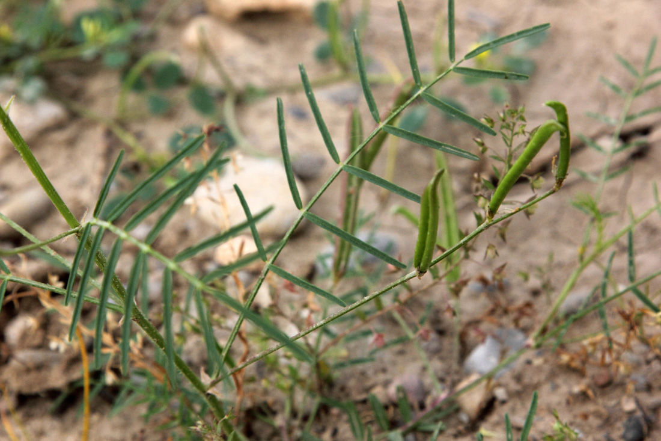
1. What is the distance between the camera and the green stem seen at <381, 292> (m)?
0.161
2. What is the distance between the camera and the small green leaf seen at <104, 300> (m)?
0.139
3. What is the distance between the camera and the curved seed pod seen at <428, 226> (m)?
0.151
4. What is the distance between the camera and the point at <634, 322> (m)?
0.214
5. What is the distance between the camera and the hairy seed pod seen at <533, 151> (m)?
0.143
